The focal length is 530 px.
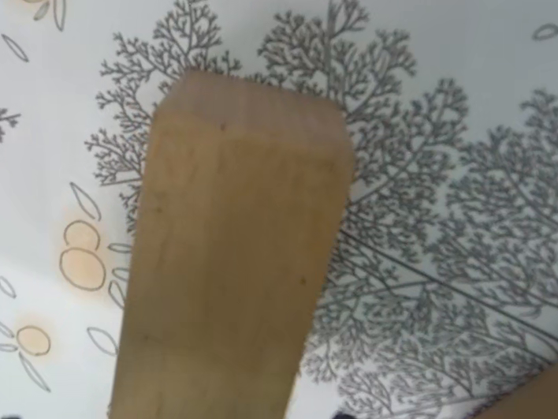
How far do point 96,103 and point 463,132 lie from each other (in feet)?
0.230

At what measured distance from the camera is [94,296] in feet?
0.391

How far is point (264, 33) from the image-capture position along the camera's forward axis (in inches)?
3.82

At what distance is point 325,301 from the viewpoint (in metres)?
0.119

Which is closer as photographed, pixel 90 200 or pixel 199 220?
pixel 199 220

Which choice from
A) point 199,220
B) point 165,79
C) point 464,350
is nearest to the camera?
point 199,220

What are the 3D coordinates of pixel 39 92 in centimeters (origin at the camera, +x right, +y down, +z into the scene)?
(-5.0, -2.2, 10.0)

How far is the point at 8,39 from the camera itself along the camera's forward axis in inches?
3.78

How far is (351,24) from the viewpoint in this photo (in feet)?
0.318

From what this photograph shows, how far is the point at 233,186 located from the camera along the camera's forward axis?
0.254 ft

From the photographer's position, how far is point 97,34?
0.315 ft

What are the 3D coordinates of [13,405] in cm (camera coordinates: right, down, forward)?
(-6.9, 4.7, 13.2)

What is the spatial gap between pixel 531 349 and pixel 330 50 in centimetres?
7.0

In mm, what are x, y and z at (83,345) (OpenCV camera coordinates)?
(-48, 30, 124)

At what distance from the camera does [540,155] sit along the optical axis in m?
0.107

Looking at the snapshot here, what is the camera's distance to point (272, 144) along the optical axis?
7.5 cm

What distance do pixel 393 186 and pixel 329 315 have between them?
0.030 m

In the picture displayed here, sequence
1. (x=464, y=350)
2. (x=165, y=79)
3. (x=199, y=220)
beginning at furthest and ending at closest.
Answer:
(x=464, y=350)
(x=165, y=79)
(x=199, y=220)

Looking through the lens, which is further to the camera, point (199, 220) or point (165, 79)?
point (165, 79)

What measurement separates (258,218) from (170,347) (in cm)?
2.6

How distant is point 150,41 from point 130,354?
0.054 metres
